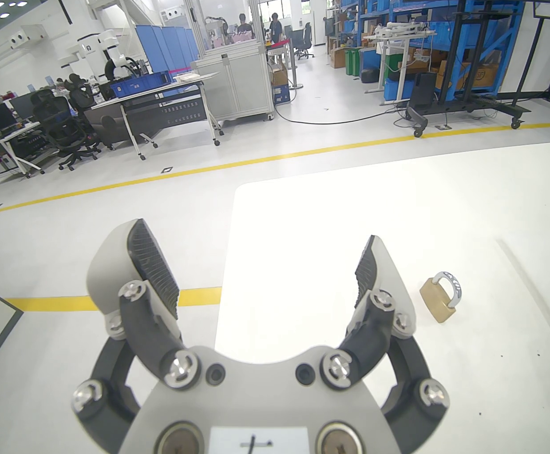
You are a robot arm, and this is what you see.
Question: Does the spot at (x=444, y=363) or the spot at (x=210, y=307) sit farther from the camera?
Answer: The spot at (x=210, y=307)

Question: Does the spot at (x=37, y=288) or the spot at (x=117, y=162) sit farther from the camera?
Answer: The spot at (x=117, y=162)

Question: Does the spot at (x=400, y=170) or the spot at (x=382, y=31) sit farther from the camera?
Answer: The spot at (x=382, y=31)

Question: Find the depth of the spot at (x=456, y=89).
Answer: 2.22 meters

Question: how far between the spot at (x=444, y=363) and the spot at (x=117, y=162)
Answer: 3.67 meters

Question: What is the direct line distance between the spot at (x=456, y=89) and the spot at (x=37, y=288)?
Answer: 4.26 meters

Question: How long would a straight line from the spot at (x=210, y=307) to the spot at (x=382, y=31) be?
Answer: 3.31 meters

